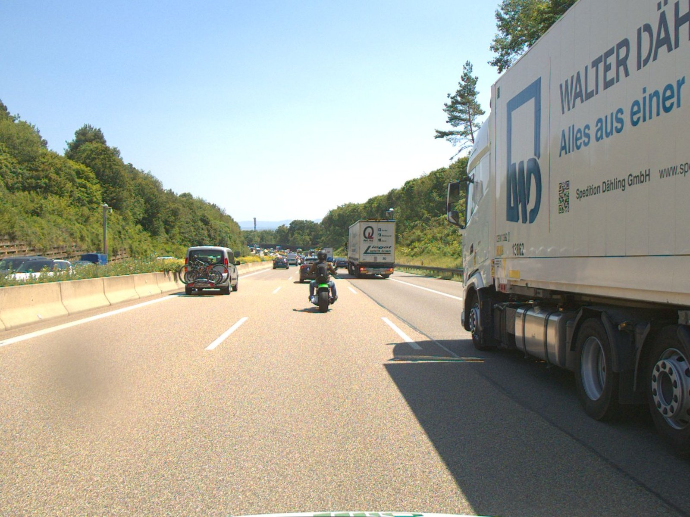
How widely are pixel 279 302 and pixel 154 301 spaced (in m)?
4.08

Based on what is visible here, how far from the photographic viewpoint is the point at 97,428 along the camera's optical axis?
19.7 ft

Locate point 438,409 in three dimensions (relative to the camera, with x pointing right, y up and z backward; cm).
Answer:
(92, -142, -688)

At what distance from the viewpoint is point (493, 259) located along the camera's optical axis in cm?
1068

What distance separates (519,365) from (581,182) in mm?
3435

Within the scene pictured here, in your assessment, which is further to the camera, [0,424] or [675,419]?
[0,424]

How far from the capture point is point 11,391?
7.60m

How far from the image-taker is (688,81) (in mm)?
5074

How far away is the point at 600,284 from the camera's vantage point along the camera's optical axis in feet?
22.2

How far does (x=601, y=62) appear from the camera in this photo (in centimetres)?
661

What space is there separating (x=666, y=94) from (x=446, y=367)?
500cm

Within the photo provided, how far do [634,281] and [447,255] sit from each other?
69457 mm

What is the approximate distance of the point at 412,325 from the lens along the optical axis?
15156 mm

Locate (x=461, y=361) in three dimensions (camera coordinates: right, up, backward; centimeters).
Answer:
(166, -141, -999)

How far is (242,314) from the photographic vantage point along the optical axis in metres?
17.8

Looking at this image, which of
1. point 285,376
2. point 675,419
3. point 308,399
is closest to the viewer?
point 675,419

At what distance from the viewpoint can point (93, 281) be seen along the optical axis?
771 inches

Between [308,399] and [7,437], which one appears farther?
[308,399]

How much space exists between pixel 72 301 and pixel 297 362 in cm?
1014

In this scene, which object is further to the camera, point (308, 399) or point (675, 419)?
point (308, 399)

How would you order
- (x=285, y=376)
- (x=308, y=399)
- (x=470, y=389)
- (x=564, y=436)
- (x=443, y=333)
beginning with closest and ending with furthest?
(x=564, y=436)
(x=308, y=399)
(x=470, y=389)
(x=285, y=376)
(x=443, y=333)

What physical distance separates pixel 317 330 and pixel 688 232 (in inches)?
378

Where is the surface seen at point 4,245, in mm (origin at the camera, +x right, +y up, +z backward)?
(-32319, 1147, -65513)
